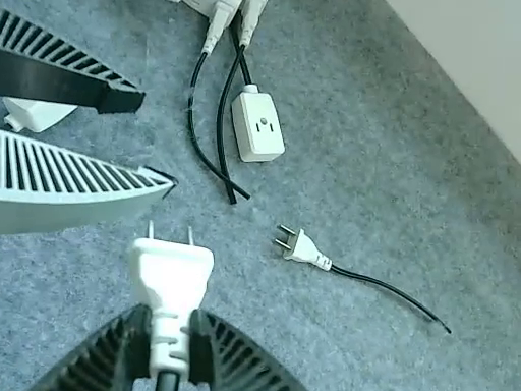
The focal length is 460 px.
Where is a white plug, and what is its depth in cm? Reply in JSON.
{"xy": [257, 128], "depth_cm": 32.5}
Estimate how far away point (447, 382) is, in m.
0.369
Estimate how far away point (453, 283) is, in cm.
39.0
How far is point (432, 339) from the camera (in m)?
0.371
